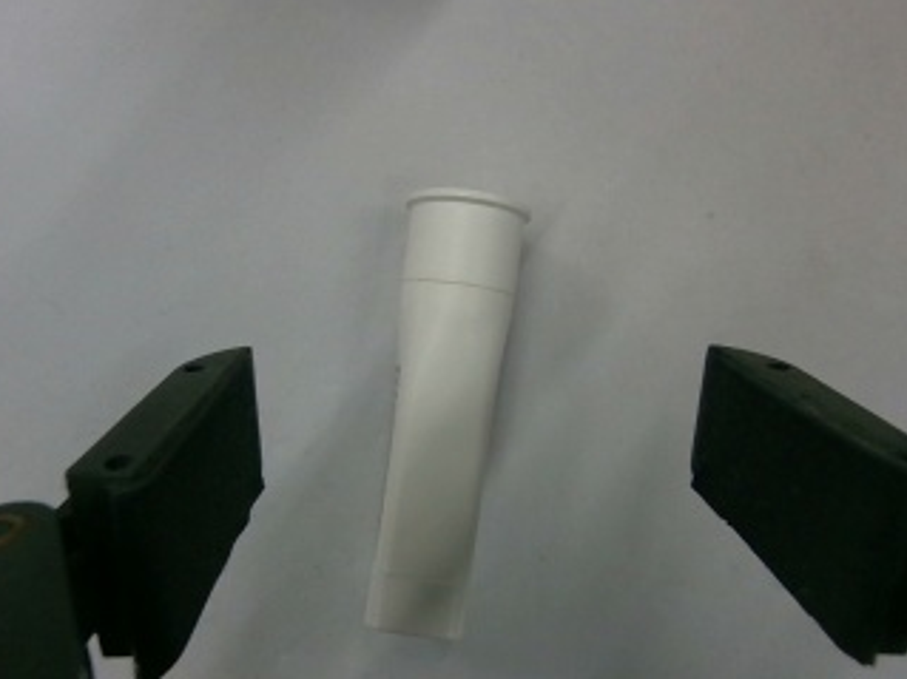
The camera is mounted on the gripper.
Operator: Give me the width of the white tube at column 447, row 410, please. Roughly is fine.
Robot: 2 cm wide.
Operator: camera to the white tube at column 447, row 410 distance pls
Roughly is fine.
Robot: 13 cm, roughly.
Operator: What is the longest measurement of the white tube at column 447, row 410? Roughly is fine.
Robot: Estimated 9 cm.
